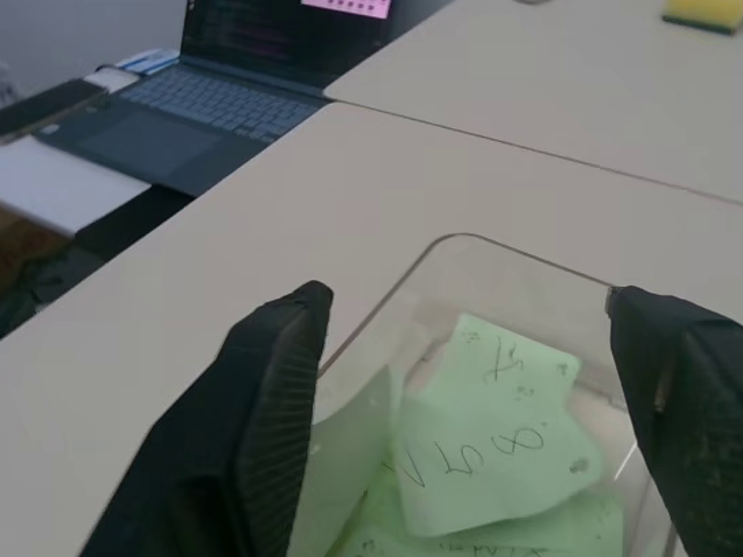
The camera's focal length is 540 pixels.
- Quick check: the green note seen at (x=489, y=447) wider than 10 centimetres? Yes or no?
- no
